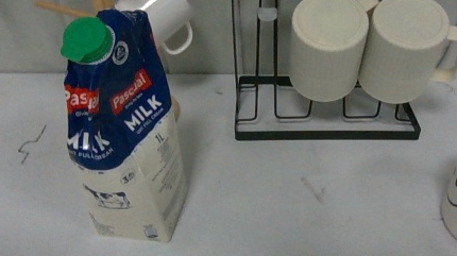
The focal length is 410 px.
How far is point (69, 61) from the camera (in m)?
0.29
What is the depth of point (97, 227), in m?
0.38
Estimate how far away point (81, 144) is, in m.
0.30
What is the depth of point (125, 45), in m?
0.32
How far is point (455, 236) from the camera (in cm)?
38.5
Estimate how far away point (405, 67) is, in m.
0.42
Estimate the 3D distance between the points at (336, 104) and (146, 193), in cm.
25.7
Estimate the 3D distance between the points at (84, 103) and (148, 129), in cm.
6.7
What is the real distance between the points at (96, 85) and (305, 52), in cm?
20.8
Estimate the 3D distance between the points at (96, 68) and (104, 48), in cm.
1.5
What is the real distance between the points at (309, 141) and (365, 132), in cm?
6.8
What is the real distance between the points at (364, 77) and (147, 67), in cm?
24.2
